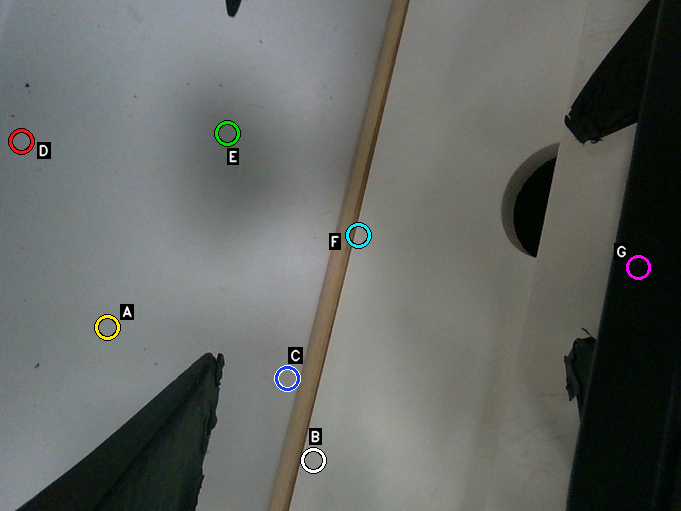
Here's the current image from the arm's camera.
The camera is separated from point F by 222 mm.
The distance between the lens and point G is 59 mm.
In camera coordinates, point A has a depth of 173 mm.
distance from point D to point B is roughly 184 mm
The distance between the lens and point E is 197 mm.
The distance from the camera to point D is 155 mm.
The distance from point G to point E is 178 mm.
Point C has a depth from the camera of 224 mm.
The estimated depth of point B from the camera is 207 mm.
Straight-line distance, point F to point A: 123 mm.
